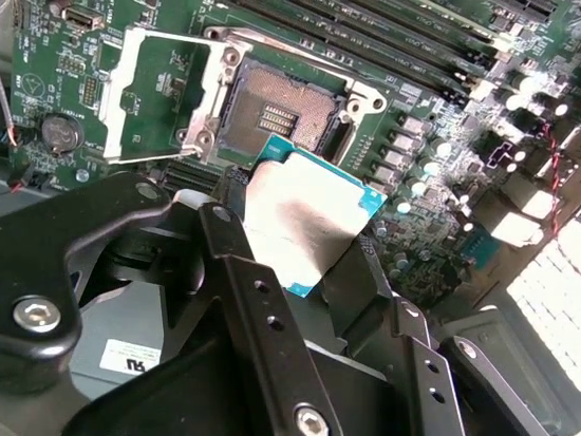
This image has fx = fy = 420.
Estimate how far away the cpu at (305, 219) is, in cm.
15.4
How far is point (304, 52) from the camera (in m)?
0.211
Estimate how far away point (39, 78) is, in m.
0.223
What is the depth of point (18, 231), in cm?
7.7
